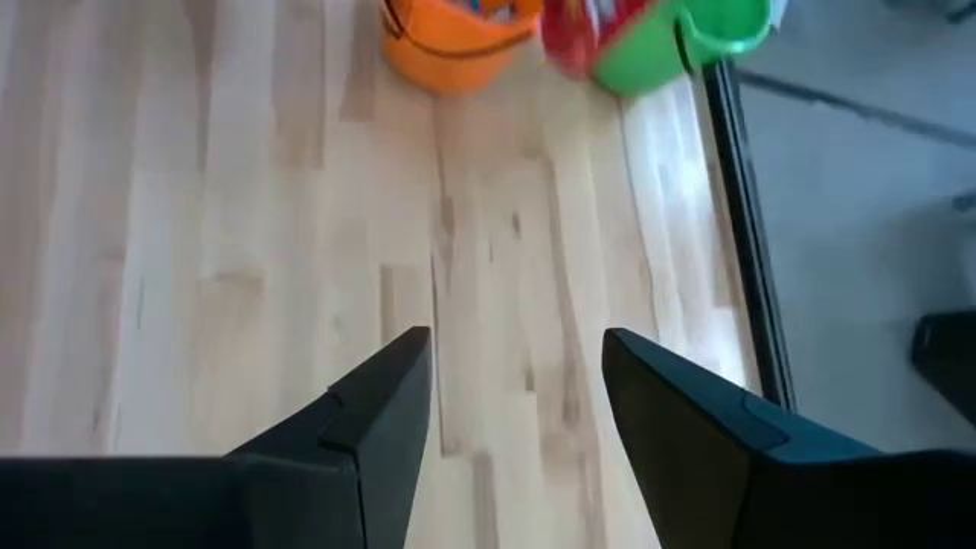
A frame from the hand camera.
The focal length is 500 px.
Question: Relative to my gripper, is the orange basket at x=449, y=48 on the left or the right?
Answer: left

Question: Along the approach axis, how far is the orange basket at x=449, y=48 ahead of the jaws (mm)?
Answer: 297

Question: I want to know the distance between the gripper fingertips and the green basket at x=690, y=32. [mm]
Answer: 408

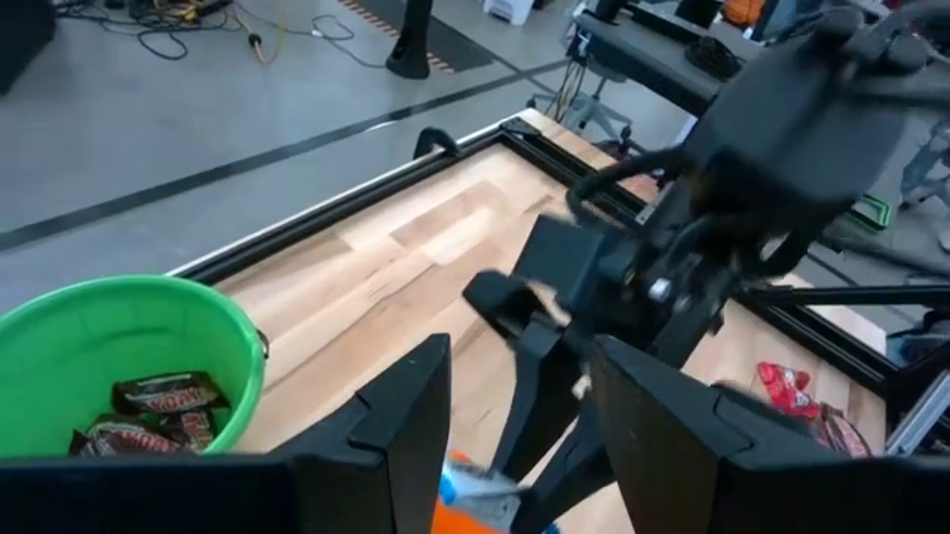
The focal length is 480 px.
Question: Relative to my gripper, is the dark brown candy bar at x=183, y=392 on the left or the right?
Answer: left

Question: Along the approach axis, how far is the dark brown candy bar at x=183, y=392 ahead of the jaws (mm)?
Answer: 230

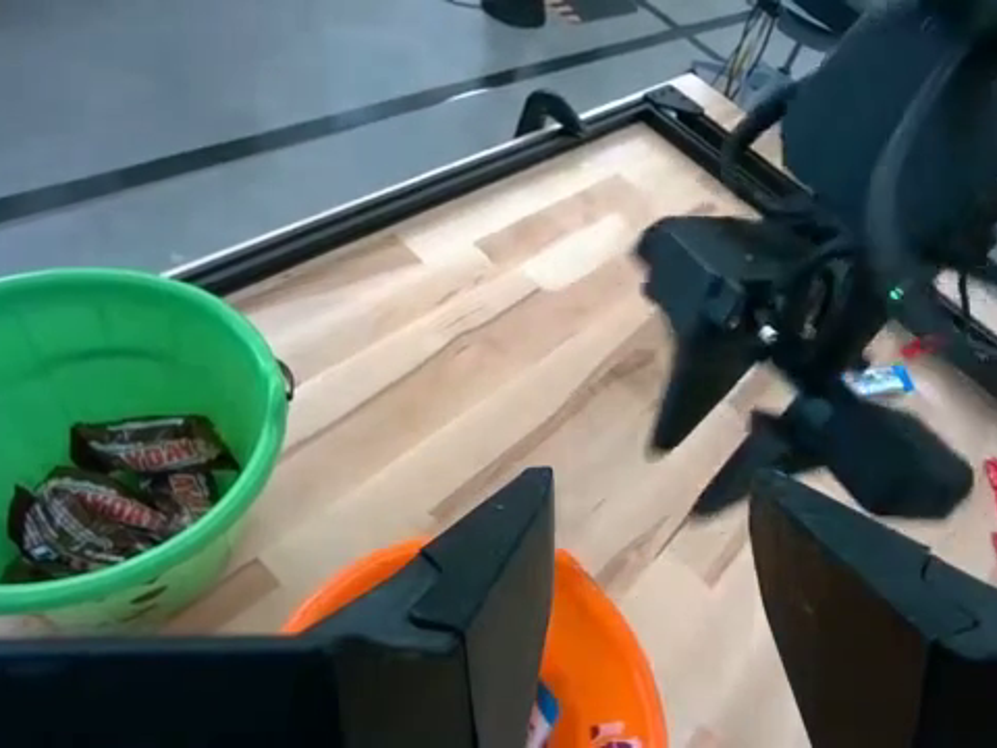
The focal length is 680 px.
Question: Relative to my gripper, is the dark brown candy bar at x=142, y=445 on the left or the right?
Answer: left

Question: Along the approach axis, how far is the dark brown candy bar at x=142, y=445 ahead of the jaws (mm)?
Answer: 242

